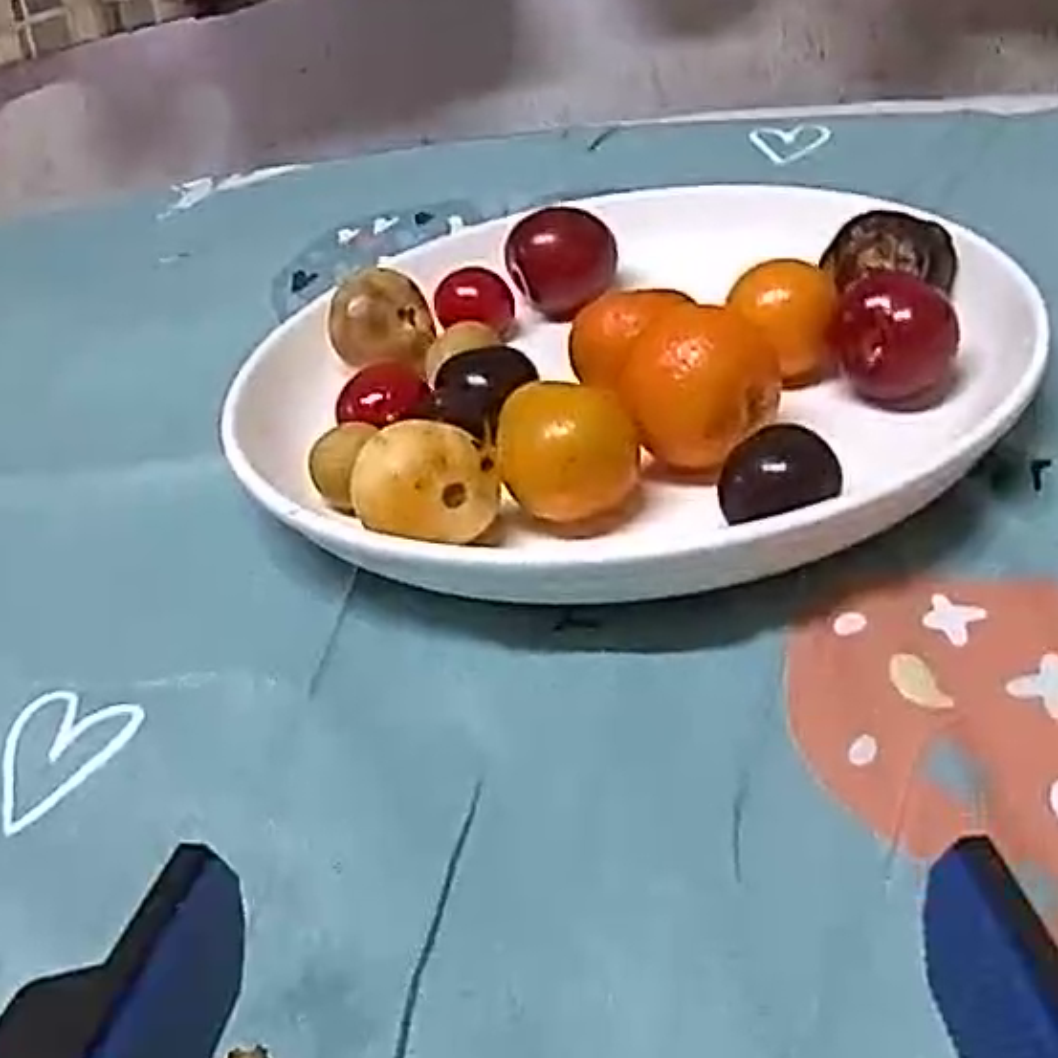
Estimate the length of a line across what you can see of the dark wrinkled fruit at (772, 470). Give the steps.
Physical span ≈ 3.0 cm
Edge pixels: (718, 488), (833, 452)
Apparent span = √((833 - 718)² + (488 - 452)²) = 121 px
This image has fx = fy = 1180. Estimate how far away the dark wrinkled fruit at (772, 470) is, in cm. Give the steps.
Depth = focal length · physical span / apparent span = 1180 · 3.0 / 121 = 29.3 cm
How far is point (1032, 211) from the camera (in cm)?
45.8
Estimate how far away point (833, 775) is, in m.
0.237
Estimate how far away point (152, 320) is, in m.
0.514
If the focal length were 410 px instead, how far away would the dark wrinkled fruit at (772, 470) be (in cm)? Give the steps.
Depth = focal length · physical span / apparent span = 410 · 3.0 / 121 = 10.2 cm
